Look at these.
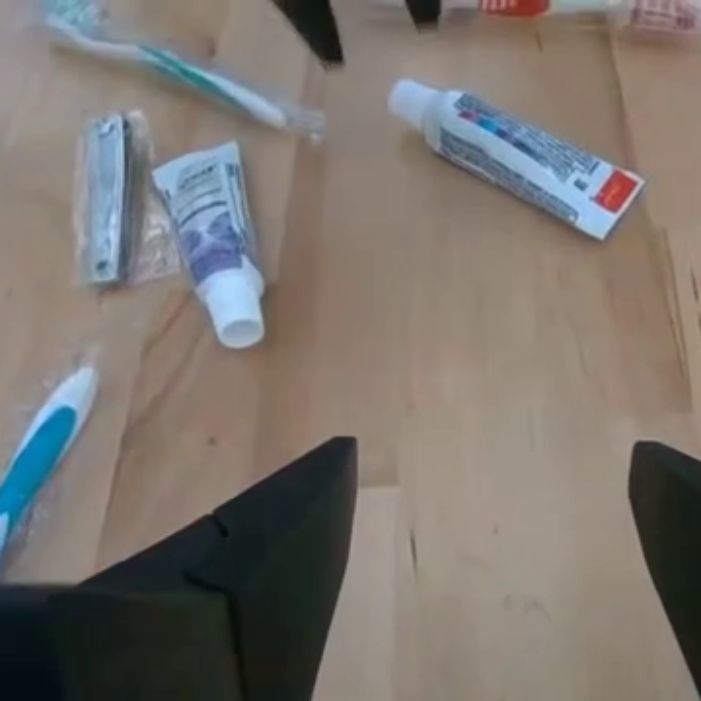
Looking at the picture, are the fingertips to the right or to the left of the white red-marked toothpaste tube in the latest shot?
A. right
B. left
B. left
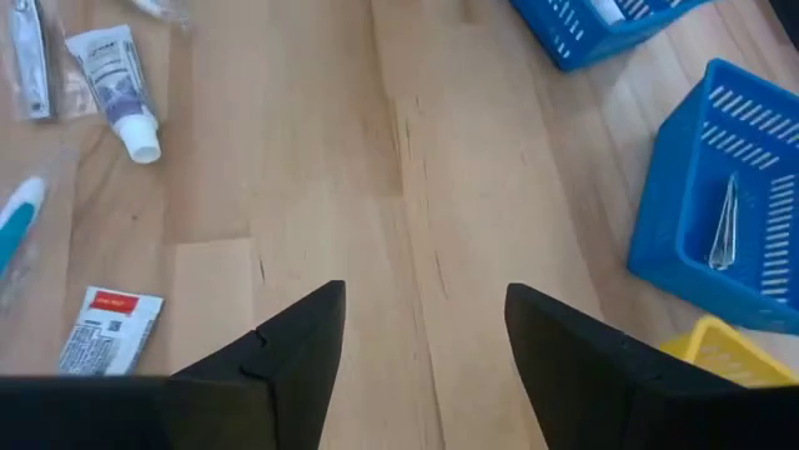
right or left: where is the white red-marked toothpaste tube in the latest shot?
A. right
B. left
B. left
